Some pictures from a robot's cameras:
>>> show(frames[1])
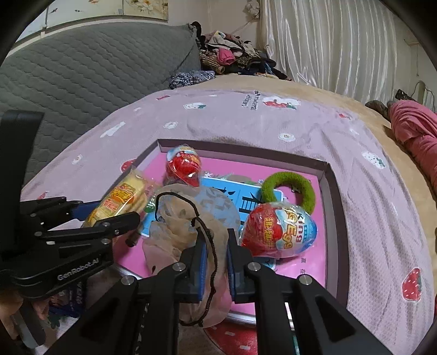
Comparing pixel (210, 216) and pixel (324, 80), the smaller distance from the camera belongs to pixel (210, 216).
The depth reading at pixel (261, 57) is 156.2 centimeters.
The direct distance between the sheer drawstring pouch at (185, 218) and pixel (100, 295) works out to 15.1 centimeters.
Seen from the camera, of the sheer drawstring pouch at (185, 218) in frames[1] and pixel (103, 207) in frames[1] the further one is pixel (103, 207) in frames[1].
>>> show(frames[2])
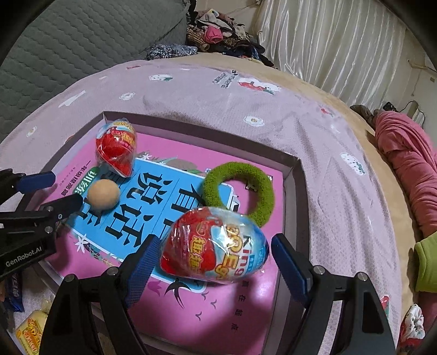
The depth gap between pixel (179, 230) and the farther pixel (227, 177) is 7.4 centimeters.
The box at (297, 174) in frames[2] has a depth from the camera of 18.7 centimeters.
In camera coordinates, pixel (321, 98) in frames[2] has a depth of 66.8 centimeters.
